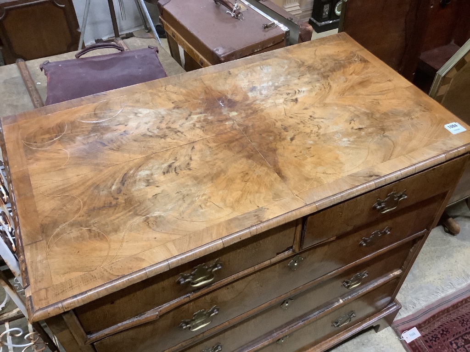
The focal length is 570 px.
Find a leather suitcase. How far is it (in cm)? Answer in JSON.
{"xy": [100, 72], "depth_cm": 181.5}
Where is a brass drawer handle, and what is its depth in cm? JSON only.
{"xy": [200, 274], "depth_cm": 123.3}
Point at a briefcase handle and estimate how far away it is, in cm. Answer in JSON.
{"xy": [99, 46], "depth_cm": 191.8}
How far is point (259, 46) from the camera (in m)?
1.852
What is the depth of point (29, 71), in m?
2.053
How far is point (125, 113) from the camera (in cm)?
141.8
